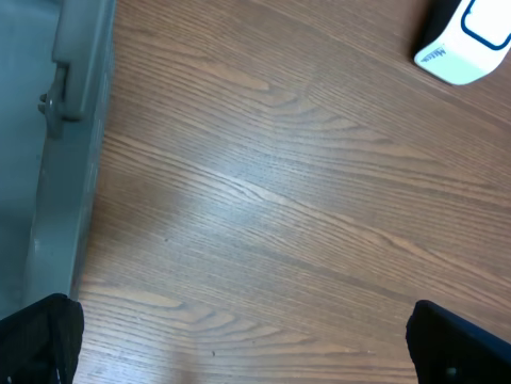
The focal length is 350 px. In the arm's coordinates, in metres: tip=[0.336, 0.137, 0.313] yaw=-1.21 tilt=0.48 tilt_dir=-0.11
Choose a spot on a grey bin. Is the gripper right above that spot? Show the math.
Grey bin: at (0, 160)
Going straight down, the gripper lands at: (178, 214)
Gap right in the image ≈ -0.185 m
Gap up in the image ≈ 0.058 m
Image right, in the arm's axes = (cos(yaw), sin(yaw)) = (cos(-1.21), sin(-1.21)) = (0.353, -0.936)
Image up, in the arm's axes = (-sin(yaw), cos(yaw)) = (0.936, 0.353)
Move = gap right × image right + gap up × image up = -0.185 × (0.353, -0.936) + 0.058 × (0.936, 0.353) = (-0.011, 0.194) m
Target = tip + move = (0.336, 0.137) + (-0.011, 0.194) = (0.325, 0.331) m
Length of the move = √((-0.011)² + 0.194²) = 0.194 m
Lined up (within 0.02 m)? 0.194 ≥ 0.02, so no
